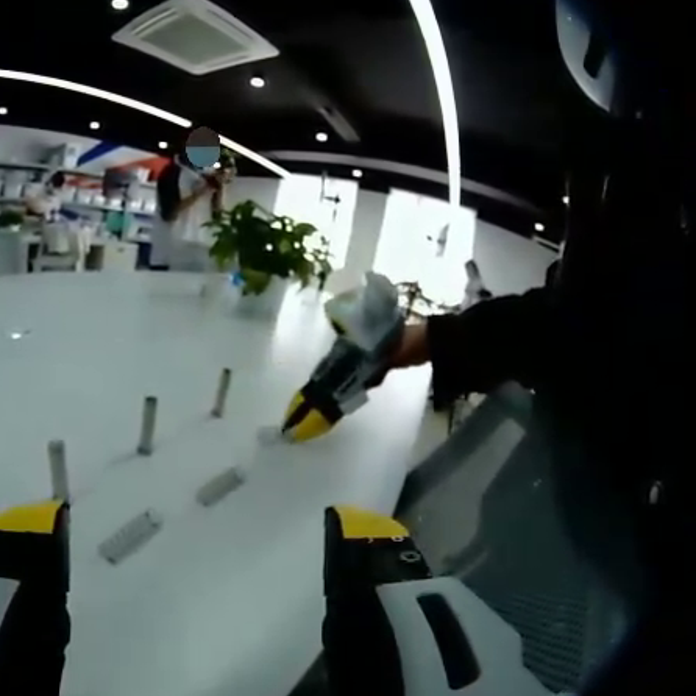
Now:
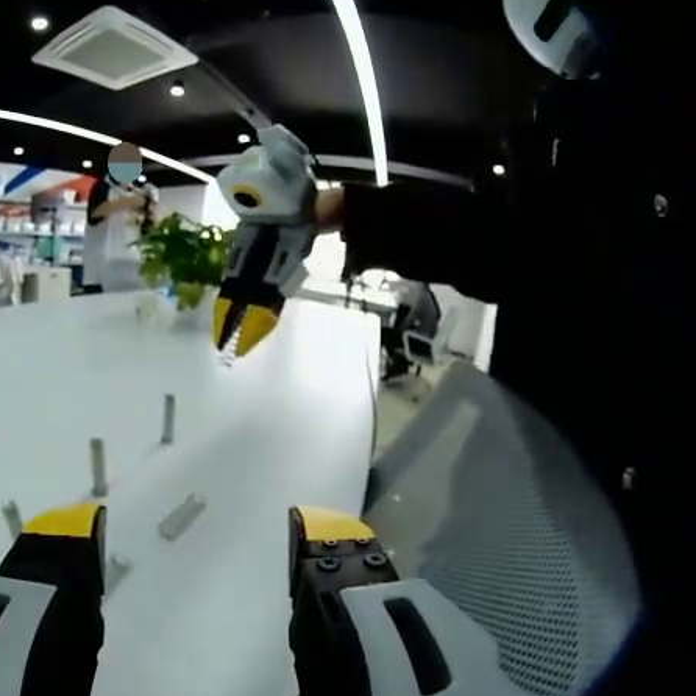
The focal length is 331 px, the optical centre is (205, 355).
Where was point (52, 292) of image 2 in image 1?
[117, 265]
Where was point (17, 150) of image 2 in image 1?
[93, 125]
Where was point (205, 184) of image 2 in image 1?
[280, 178]
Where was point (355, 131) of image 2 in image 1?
[431, 141]
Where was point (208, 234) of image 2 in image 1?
[280, 225]
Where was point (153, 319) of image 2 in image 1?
[217, 300]
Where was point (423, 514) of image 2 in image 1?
[455, 522]
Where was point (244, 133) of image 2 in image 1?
[322, 131]
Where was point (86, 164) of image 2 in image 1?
[162, 145]
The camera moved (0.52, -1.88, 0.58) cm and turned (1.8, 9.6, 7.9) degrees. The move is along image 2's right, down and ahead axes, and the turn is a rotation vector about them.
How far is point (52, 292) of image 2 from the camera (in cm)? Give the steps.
In image 1: (117, 265)
Lens distortion: too large to triangulate
Depth by eye ~ 303.0 cm
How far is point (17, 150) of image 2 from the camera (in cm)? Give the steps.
In image 1: (93, 125)
Lens distortion: too large to triangulate
Depth by eye ~ 370.4 cm
